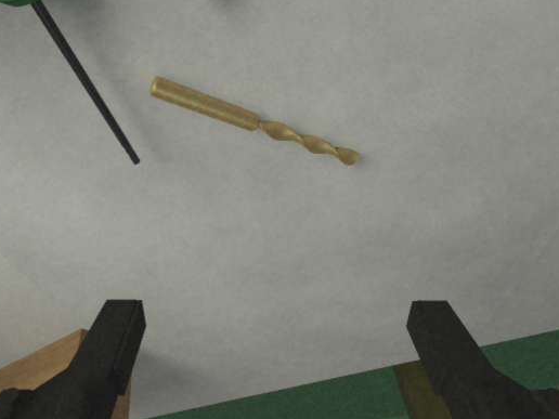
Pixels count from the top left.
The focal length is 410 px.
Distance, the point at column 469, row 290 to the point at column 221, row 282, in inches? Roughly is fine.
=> Approximately 8 inches.
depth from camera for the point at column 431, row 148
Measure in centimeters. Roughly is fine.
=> Approximately 20 centimeters.
